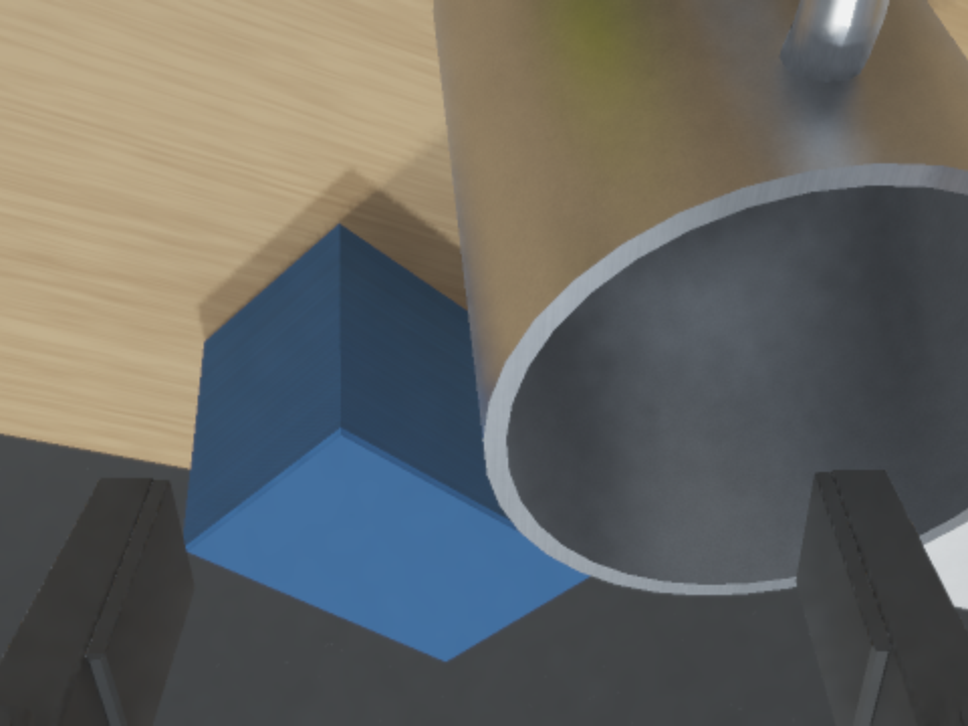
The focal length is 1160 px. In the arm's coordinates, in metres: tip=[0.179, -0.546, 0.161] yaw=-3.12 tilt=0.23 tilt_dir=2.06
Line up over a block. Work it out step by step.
Block: pixel (359, 456)
Where the gripper would land: (437, 51)
Offset right in the image: about -0.022 m
Offset up in the image: about -0.050 m
Image right, in the arm's axes = (cos(yaw), sin(yaw)) = (cos(-3.12), sin(-3.12)) = (-1.000, -0.022)
Image up, in the arm's axes = (-sin(yaw), cos(yaw)) = (0.022, -1.000)
Move = offset right * image right + offset up * image up = -0.022 * (-1.000, -0.022) + (-0.050) * (0.022, -1.000) = (0.021, 0.050) m
Goal = tip + move = (0.179, -0.546) + (0.021, 0.050) = (0.200, -0.496) m
Length of the move = sqrt(0.021^2 + 0.050^2) = 0.054 m
Lined up to begin with (within 0.02 m)? 0.054 >= 0.02, so no
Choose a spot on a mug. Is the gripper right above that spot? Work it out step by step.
Mug: pixel (757, 301)
Where the gripper would land: (437, 51)
Offset right in the image: about 0.057 m
Offset up in the image: about -0.029 m
Image right, in the arm's axes = (cos(yaw), sin(yaw)) = (cos(-3.12), sin(-3.12)) = (-1.000, -0.022)
Image up, in the arm's axes = (-sin(yaw), cos(yaw)) = (0.022, -1.000)
Move = offset right * image right + offset up * image up = 0.057 * (-1.000, -0.022) + (-0.029) * (0.022, -1.000) = (-0.058, 0.028) m
Goal = tip + move = (0.179, -0.546) + (-0.058, 0.028) = (0.121, -0.518) m
Length of the move = sqrt((-0.058)^2 + 0.028^2) = 0.064 m
Lined up (within 0.02 m)? 0.064 >= 0.02, so no
